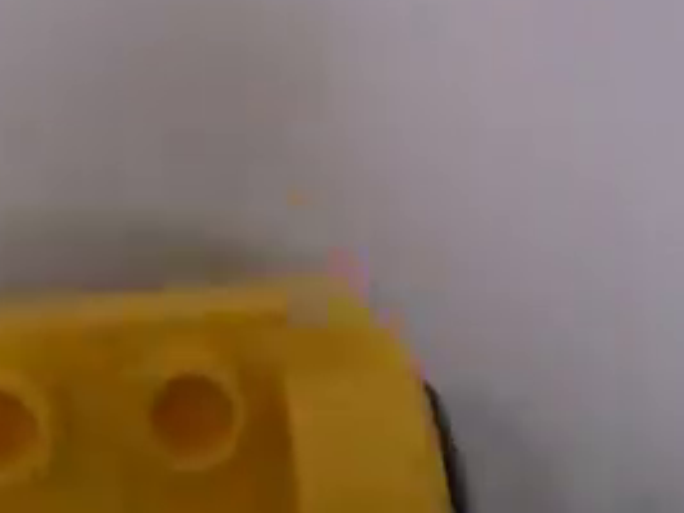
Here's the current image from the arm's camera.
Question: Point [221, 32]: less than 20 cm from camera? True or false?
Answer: True.

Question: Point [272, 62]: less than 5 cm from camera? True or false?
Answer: False.

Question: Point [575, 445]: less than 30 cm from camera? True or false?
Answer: True.

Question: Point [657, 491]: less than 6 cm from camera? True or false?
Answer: False.

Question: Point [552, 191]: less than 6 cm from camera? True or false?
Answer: False.

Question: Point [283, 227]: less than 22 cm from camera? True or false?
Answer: True.

